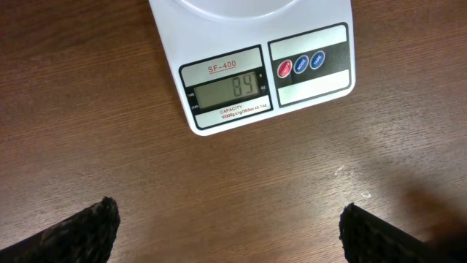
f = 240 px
<question>open gripper how much for the grey display?</question>
<answer>1.7 cm.</answer>
<question>distance from the grey display located at (234, 88) to the white digital scale located at (260, 53)?</question>
<answer>3.4 cm.</answer>
<question>Estimate the physical length of the grey display from the picture.</question>
<answer>5.1 cm.</answer>
